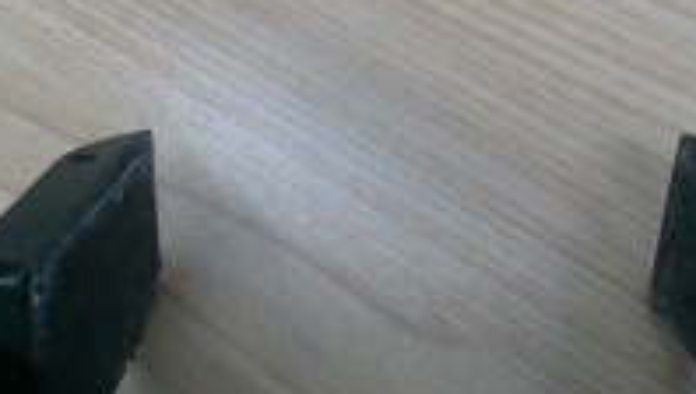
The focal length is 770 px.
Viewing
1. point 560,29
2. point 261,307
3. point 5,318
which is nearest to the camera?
point 5,318

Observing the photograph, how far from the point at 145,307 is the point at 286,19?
5.5 centimetres

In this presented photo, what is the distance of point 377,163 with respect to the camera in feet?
0.378

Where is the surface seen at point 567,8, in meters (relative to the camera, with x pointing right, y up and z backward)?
(0.037, 0.032, -0.128)

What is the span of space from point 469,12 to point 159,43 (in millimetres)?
52

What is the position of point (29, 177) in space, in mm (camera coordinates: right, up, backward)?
(-48, 3, -113)

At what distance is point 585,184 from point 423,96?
2.8cm

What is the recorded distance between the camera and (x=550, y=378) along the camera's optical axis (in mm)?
102

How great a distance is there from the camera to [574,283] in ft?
0.353

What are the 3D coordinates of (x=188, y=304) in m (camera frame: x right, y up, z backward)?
(-0.022, -0.015, -0.105)

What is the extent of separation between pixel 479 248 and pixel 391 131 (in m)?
0.022

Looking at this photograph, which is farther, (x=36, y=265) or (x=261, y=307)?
(x=261, y=307)

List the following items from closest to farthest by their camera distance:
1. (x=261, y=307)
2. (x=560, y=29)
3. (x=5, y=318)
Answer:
1. (x=5, y=318)
2. (x=261, y=307)
3. (x=560, y=29)

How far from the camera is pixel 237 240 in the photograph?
11.0 cm

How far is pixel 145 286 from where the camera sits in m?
0.094

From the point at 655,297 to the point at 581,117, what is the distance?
3.0cm

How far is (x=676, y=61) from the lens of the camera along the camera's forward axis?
12.4cm

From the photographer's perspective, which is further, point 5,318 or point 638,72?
point 638,72

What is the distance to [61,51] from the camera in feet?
0.405

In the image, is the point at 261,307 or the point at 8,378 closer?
the point at 8,378

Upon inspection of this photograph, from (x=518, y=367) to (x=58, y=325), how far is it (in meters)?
0.061

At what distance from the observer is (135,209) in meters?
0.083

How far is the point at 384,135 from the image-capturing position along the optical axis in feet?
0.384
